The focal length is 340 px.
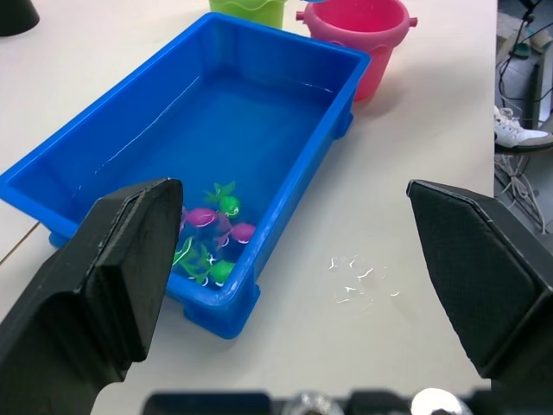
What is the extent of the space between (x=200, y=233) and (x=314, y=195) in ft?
0.384

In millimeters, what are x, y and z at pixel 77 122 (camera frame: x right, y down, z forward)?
(-158, -60, 272)

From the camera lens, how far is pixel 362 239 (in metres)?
0.311

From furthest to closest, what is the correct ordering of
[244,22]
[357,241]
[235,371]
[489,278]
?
1. [244,22]
2. [357,241]
3. [235,371]
4. [489,278]

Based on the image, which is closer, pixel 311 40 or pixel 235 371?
pixel 235 371

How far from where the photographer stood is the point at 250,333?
0.254 meters

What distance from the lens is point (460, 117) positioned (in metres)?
0.428

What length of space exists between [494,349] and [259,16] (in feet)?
1.485

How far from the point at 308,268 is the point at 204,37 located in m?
0.277

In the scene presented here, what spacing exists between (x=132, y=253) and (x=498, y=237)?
0.069m

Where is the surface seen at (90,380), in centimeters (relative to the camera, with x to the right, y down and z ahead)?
(-3.4, 3.4, 6.1)

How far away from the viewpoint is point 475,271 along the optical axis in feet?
0.229

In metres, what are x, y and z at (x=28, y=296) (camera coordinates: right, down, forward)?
(-0.040, 0.016, 0.054)

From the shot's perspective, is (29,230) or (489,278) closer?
(489,278)

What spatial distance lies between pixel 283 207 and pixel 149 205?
7.03 inches

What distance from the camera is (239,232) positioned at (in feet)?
0.956

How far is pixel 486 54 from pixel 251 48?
1.240 feet

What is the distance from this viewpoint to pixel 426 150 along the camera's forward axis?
15.21 inches

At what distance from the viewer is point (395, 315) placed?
0.269m

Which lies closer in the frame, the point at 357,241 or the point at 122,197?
the point at 122,197

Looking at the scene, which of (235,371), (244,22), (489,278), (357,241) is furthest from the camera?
(244,22)

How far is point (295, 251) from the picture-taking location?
0.299 meters

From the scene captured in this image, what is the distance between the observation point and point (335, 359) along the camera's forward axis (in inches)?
9.69
